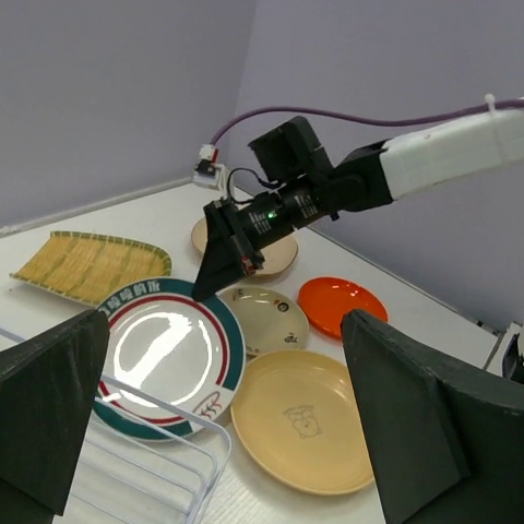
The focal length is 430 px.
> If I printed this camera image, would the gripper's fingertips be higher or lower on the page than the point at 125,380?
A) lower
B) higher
B
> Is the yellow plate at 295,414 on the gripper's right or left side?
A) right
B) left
A
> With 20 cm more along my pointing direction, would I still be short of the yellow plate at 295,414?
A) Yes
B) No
B
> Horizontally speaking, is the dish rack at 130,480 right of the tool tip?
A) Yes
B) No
B
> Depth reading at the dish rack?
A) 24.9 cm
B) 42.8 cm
B
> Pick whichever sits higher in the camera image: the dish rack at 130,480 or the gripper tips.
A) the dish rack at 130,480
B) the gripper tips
B
